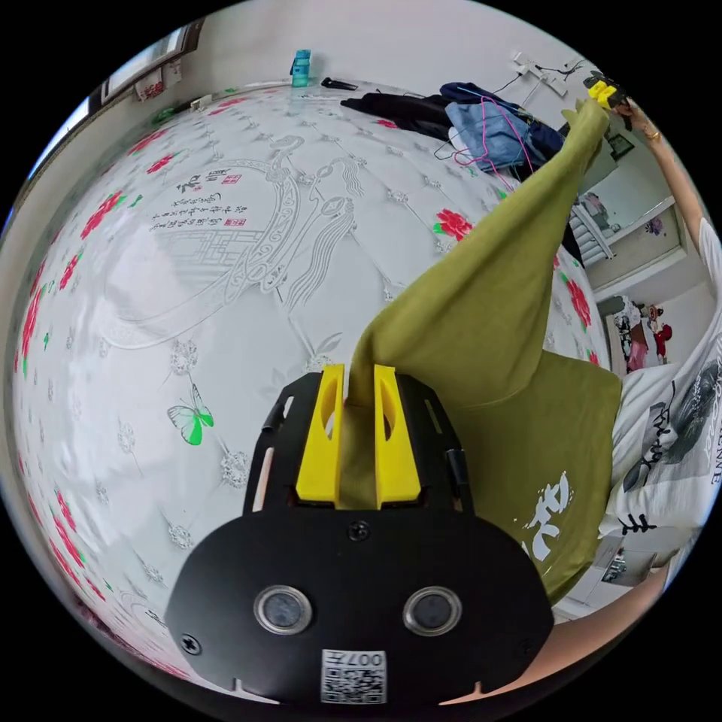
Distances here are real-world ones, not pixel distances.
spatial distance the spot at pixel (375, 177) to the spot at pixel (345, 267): 19.7 cm
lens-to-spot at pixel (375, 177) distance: 25.3 cm
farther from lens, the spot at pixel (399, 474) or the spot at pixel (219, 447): the spot at pixel (219, 447)
